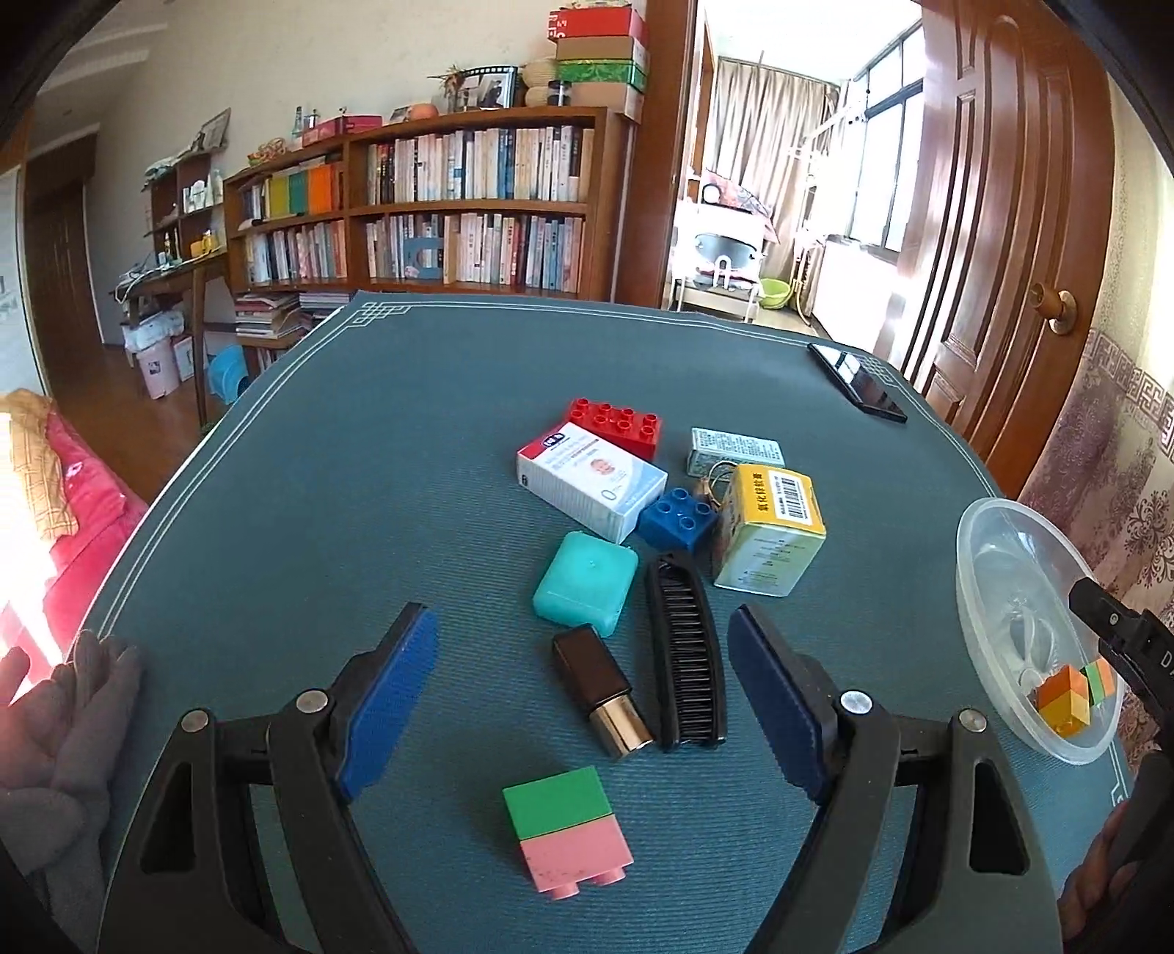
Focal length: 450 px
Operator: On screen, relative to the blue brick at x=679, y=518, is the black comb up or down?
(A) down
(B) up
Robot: (A)
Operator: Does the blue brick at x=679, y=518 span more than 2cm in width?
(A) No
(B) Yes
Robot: (B)
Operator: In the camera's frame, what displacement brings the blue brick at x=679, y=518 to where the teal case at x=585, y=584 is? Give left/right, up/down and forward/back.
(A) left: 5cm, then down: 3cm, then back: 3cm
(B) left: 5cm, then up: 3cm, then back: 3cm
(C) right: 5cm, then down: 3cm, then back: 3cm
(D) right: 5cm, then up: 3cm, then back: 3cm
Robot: (A)
